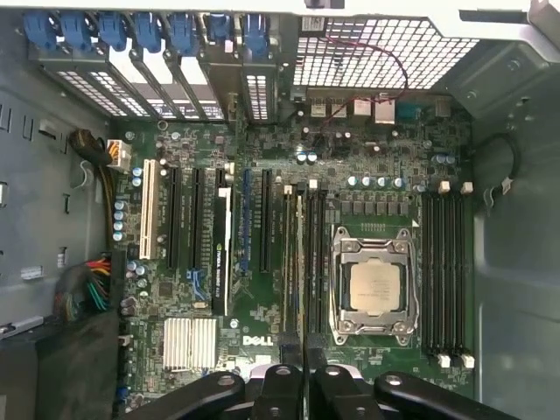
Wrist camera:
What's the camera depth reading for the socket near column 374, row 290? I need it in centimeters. 30 centimeters
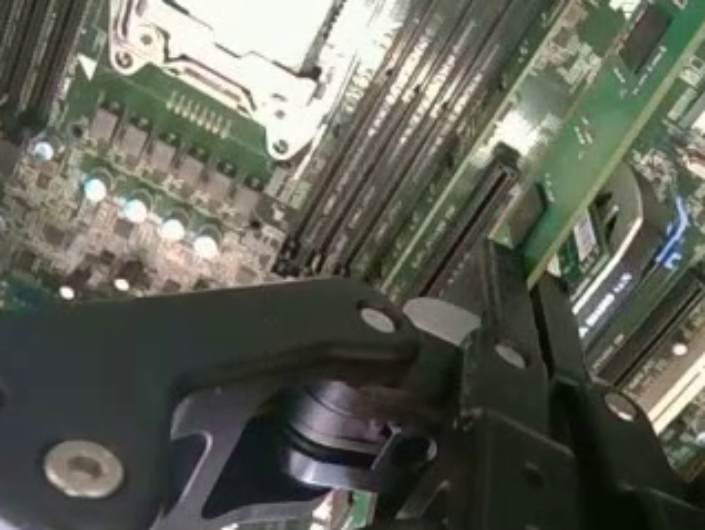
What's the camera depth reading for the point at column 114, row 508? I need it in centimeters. 7 centimeters
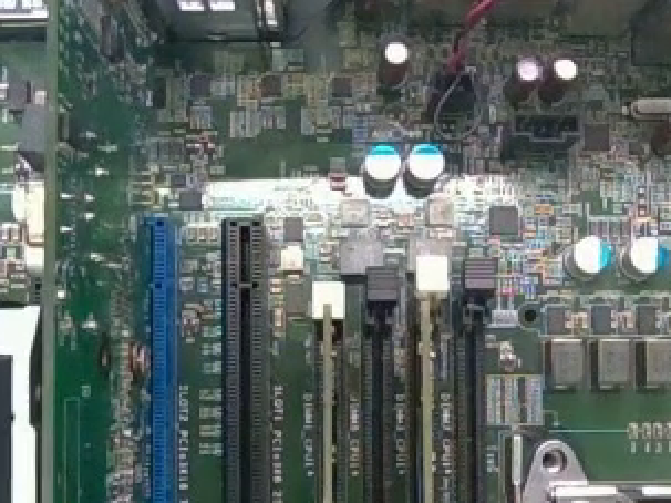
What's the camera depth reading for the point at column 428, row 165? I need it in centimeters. 19 centimeters
